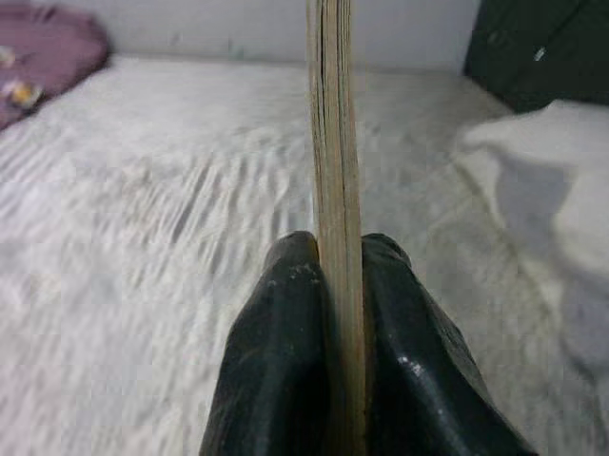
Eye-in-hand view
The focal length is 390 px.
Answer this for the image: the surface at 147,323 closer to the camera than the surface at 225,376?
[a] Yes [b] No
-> [b] No
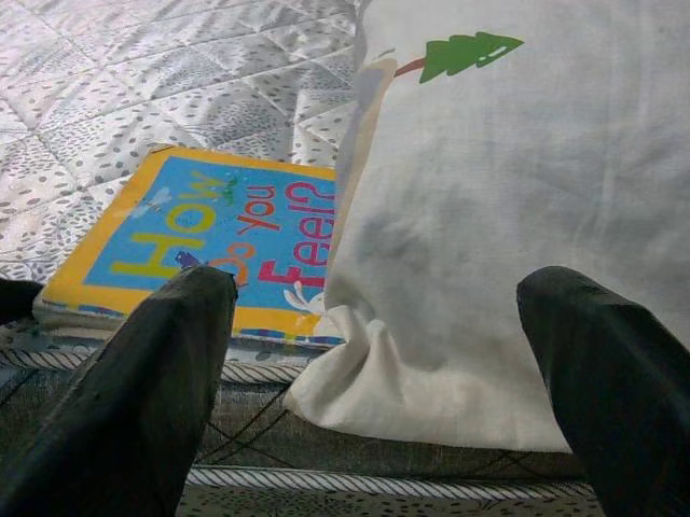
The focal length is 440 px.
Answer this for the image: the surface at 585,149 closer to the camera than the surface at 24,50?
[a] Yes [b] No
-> [a] Yes
